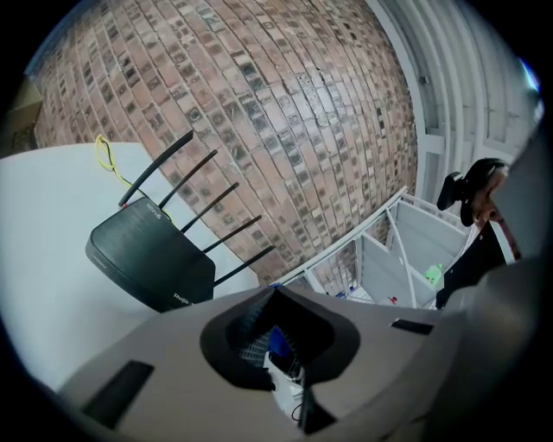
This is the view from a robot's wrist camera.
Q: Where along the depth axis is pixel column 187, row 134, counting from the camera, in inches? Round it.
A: 7 in from the camera.
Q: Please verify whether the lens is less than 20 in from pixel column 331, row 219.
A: no
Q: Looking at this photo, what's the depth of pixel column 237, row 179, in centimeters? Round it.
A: Approximately 48 cm.
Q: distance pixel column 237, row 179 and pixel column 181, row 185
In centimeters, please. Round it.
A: 25 cm
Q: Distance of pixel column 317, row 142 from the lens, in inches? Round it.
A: About 20 in from the camera.
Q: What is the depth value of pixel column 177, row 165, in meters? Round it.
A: Somewhere near 0.39 m.
